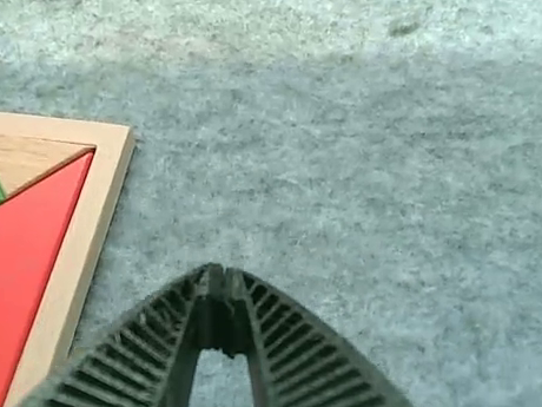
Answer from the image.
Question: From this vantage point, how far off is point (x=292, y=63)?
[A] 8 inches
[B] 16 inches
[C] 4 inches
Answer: [A] 8 inches

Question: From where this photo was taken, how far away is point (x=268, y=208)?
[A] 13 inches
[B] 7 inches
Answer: [B] 7 inches

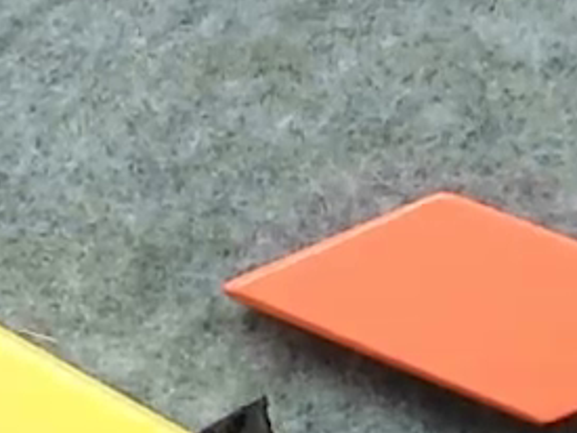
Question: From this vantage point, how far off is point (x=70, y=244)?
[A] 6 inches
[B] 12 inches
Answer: [A] 6 inches

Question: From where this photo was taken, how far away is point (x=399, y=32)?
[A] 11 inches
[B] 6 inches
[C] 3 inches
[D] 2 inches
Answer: [B] 6 inches

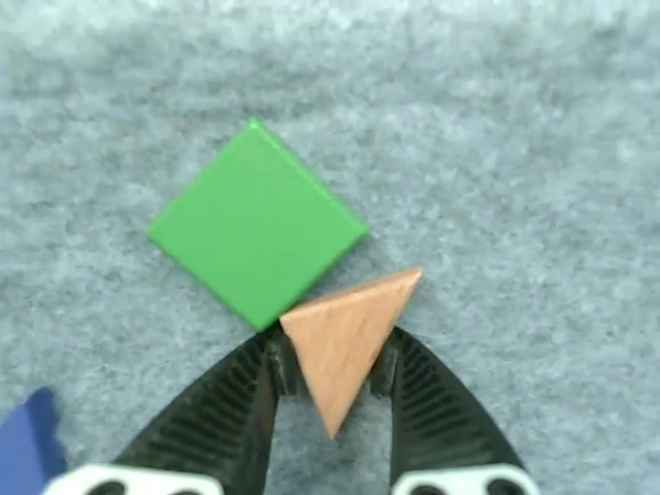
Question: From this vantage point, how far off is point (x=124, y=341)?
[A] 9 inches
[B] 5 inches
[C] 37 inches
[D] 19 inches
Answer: [B] 5 inches

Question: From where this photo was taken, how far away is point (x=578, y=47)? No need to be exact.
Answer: 4 inches

